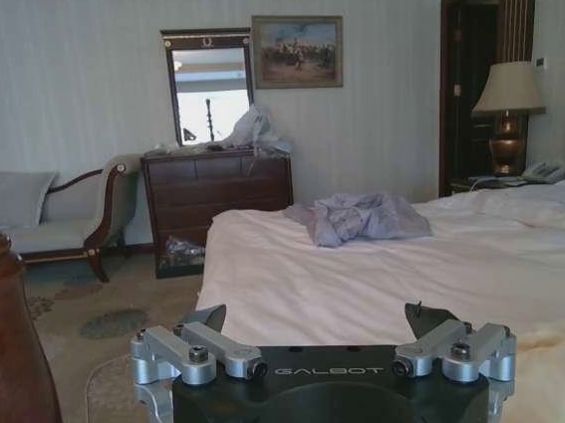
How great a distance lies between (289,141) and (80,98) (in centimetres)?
179.0

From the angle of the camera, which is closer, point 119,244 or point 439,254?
point 439,254

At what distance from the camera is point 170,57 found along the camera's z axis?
3.325 m

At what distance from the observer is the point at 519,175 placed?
2546mm

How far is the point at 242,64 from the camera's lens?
134.91 inches

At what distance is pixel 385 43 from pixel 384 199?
2.749m

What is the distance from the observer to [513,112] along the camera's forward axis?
8.070 ft

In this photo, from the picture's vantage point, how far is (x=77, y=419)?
1.407 m

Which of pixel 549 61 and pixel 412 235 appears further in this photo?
pixel 549 61

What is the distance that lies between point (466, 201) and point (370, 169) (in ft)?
6.795

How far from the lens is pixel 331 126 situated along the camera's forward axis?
3.664 metres

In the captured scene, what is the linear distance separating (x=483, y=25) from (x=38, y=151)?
157.60 inches

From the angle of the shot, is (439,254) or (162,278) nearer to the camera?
(439,254)

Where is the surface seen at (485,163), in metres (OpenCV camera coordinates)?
(1.887, -0.444, 3.579)

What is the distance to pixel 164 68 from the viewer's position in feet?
11.108

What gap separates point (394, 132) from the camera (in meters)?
3.754

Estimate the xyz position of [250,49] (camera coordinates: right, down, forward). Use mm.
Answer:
(-273, -1400, 3427)
